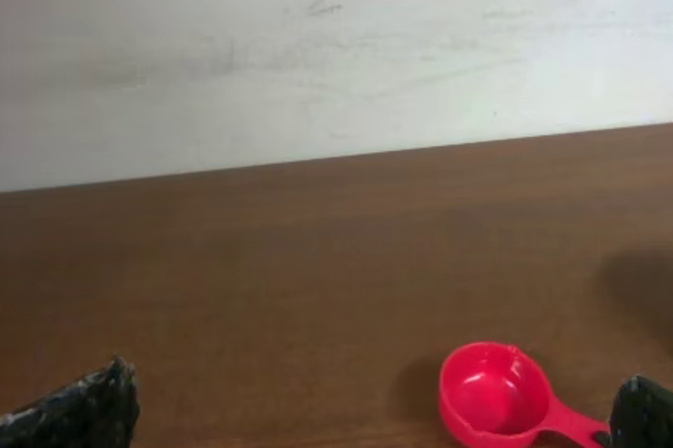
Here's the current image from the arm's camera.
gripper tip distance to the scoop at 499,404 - 21.3 cm
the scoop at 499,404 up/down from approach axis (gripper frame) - down 14.7 cm
